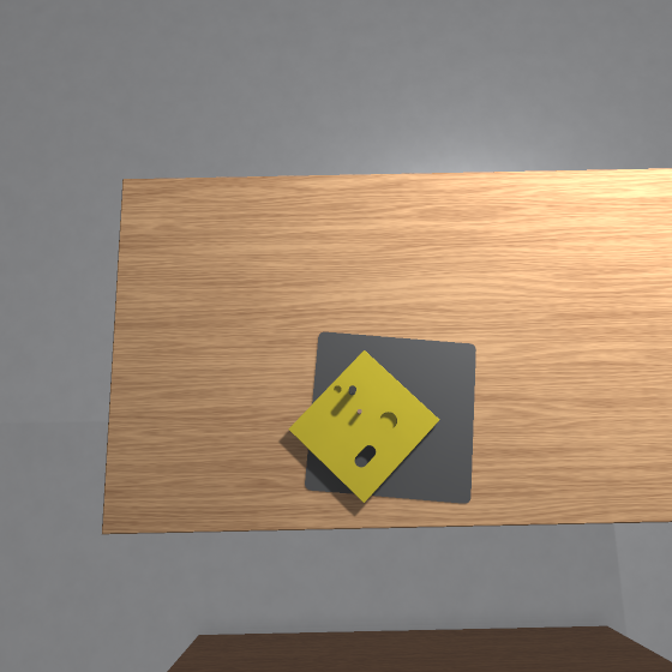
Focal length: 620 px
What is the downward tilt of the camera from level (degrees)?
77
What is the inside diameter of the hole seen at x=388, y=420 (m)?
0.029
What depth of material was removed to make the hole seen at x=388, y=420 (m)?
0.008
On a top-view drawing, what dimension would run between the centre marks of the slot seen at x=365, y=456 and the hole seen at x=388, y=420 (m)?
0.070
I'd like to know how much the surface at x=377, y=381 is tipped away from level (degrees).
0
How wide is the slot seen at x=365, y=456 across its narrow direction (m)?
0.022
